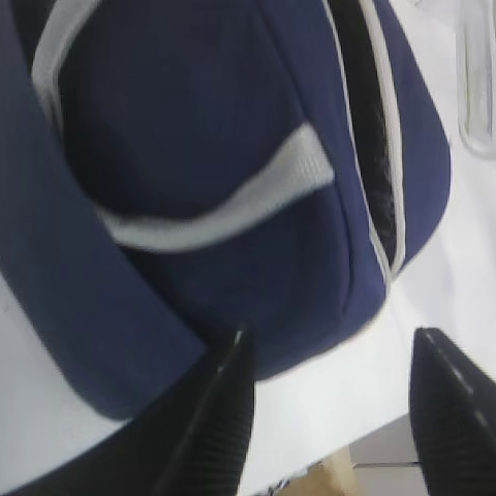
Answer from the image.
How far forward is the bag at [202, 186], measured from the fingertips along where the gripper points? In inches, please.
2.9 inches
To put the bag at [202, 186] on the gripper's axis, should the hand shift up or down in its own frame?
up
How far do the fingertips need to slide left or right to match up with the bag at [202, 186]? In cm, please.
4.6 centimeters left
